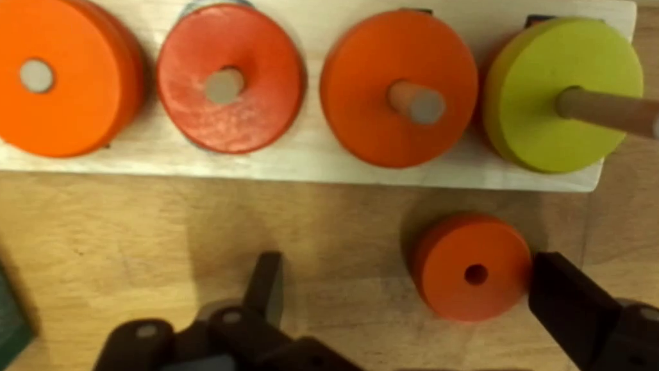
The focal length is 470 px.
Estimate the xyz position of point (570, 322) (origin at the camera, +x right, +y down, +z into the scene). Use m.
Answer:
(0.070, 0.040, 0.137)

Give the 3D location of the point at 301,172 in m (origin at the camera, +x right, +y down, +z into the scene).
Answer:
(-0.008, -0.004, 0.135)

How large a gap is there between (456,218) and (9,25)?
0.419 ft

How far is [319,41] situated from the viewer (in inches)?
4.99

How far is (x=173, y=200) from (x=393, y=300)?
8.1 cm

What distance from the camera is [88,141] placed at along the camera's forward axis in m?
0.11

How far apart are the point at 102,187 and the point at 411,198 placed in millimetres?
98

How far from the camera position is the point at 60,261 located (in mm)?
151

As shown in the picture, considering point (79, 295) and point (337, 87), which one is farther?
point (79, 295)

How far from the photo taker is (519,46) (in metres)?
0.11

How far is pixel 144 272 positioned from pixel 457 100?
0.11 metres

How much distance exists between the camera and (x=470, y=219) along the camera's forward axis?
14.7 cm

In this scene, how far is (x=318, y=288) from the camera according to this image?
0.16m

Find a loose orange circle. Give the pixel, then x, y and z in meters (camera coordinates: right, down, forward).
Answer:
[453, 268], at (0.039, 0.026, 0.148)

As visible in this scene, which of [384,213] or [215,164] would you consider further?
[384,213]

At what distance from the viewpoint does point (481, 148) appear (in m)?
0.14

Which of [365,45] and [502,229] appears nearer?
[365,45]

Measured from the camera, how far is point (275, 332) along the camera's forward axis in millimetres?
106
